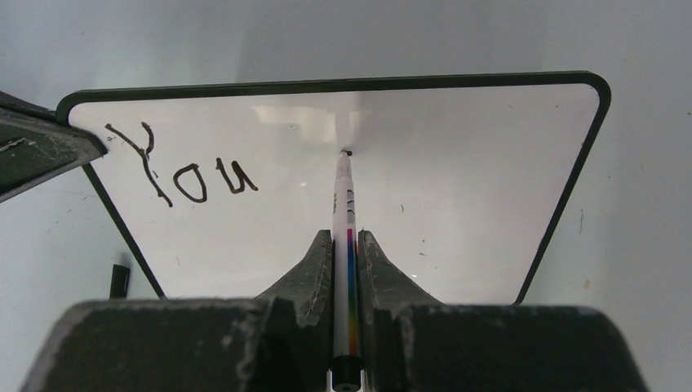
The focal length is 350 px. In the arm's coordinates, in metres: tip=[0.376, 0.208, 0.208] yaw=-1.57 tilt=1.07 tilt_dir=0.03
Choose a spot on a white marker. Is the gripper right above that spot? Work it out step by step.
White marker: pixel (343, 197)
Where the gripper would land: (347, 237)
Gap right in the image ~ -0.003 m
Gap up in the image ~ 0.019 m
Image right, in the arm's axes = (cos(yaw), sin(yaw)) = (cos(-1.57), sin(-1.57)) = (0.001, -1.000)
Image up, in the arm's axes = (-sin(yaw), cos(yaw)) = (1.000, 0.001)
Move = gap right * image right + gap up * image up = -0.003 * (0.001, -1.000) + 0.019 * (1.000, 0.001) = (0.019, 0.003) m
New position = tip + move = (0.376, 0.208) + (0.019, 0.003) = (0.395, 0.211) m
Length of the move = sqrt(0.019**2 + 0.003**2) = 0.019 m
Lined up (within 0.02 m)? 0.019 < 0.02, so yes
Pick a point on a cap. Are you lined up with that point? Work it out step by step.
Cap: pixel (119, 280)
Where the gripper would land: (347, 237)
Gap right in the image ~ -0.228 m
Gap up in the image ~ -0.029 m
Image right, in the arm's axes = (cos(yaw), sin(yaw)) = (cos(-1.57), sin(-1.57)) = (0.001, -1.000)
Image up, in the arm's axes = (-sin(yaw), cos(yaw)) = (1.000, 0.001)
Move = gap right * image right + gap up * image up = -0.228 * (0.001, -1.000) + (-0.029) * (1.000, 0.001) = (-0.029, 0.228) m
New position = tip + move = (0.376, 0.208) + (-0.029, 0.228) = (0.347, 0.436) m
Length of the move = sqrt((-0.029)**2 + 0.228**2) = 0.230 m
Lined up (within 0.02 m)? 0.230 >= 0.02, so no
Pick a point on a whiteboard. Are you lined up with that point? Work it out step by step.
Whiteboard: pixel (457, 188)
Where the gripper would land: (347, 237)
Gap right in the image ~ 0.063 m
Gap up in the image ~ 0.034 m
Image right, in the arm's axes = (cos(yaw), sin(yaw)) = (cos(-1.57), sin(-1.57)) = (0.001, -1.000)
Image up, in the arm's axes = (-sin(yaw), cos(yaw)) = (1.000, 0.001)
Move = gap right * image right + gap up * image up = 0.063 * (0.001, -1.000) + 0.034 * (1.000, 0.001) = (0.034, -0.063) m
New position = tip + move = (0.376, 0.208) + (0.034, -0.063) = (0.410, 0.145) m
Length of the move = sqrt(0.034**2 + (-0.063)**2) = 0.072 m
Lined up (within 0.02 m)? 0.072 >= 0.02, so no
